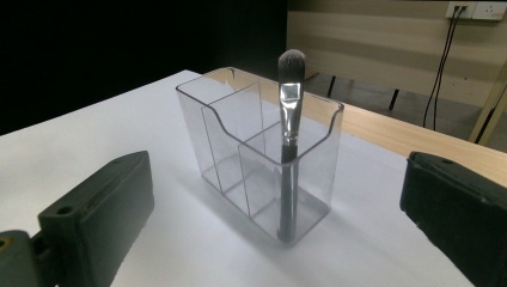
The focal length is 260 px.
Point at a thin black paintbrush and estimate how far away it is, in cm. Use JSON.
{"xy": [291, 61], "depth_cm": 18.4}
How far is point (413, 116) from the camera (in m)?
1.52
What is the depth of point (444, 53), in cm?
107.5
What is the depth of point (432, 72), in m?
1.14
